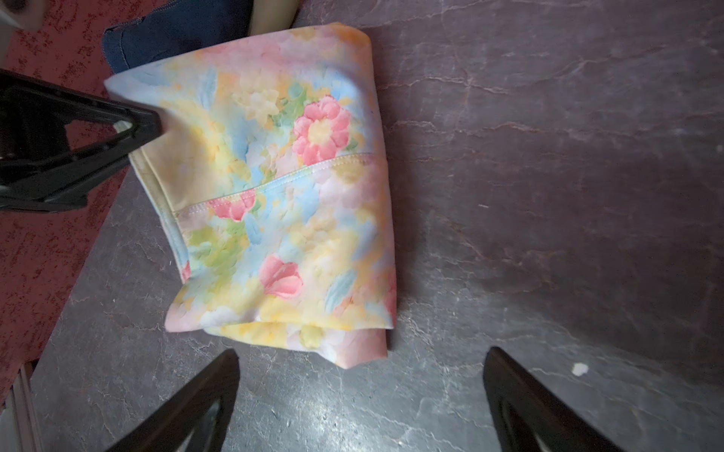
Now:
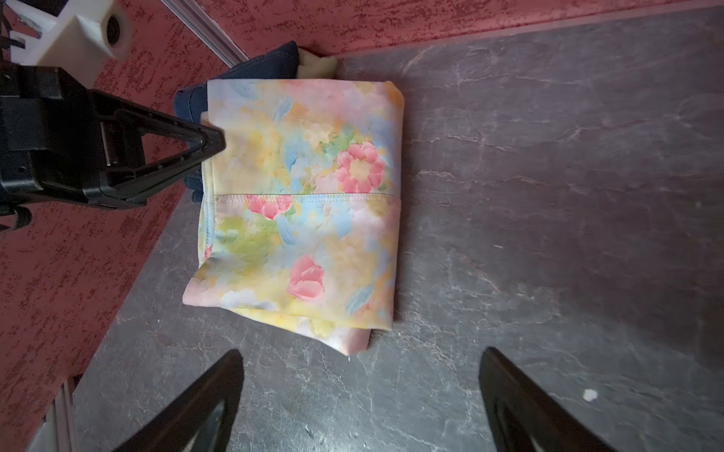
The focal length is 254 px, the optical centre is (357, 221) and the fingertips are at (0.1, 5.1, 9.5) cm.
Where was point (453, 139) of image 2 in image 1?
[434, 81]
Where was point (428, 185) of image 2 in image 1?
[405, 137]
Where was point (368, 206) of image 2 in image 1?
[335, 174]
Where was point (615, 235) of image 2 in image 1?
[618, 188]
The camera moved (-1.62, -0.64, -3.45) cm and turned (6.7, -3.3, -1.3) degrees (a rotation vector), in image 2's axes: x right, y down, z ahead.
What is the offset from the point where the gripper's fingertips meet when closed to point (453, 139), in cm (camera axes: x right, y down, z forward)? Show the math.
Match in image 1: (434, 81)
Lens distortion: small, but non-square pixels can throw off triangulation
Depth: about 26.1 cm
Right of the camera: about 9.8 cm
Down from the camera: about -7.8 cm
From the fingertips = (right, down, depth) - fingertips = (9.8, -7.8, 26.1) - (0.1, 5.1, 9.5) = (9.7, -12.9, 16.6) cm
Would closing now pinch that exact spot? no
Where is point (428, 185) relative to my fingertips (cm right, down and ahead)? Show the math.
Match in image 1: (405, 137)
Lens distortion: small, but non-square pixels can throw off triangulation
Depth: about 25.7 cm
Right of the camera: about 7.2 cm
Down from the camera: about -3.4 cm
From the fingertips = (right, down, depth) - fingertips = (7.2, -3.4, 25.7) - (0.1, 5.1, 9.5) = (7.1, -8.5, 16.2) cm
Would closing now pinch that exact spot? no
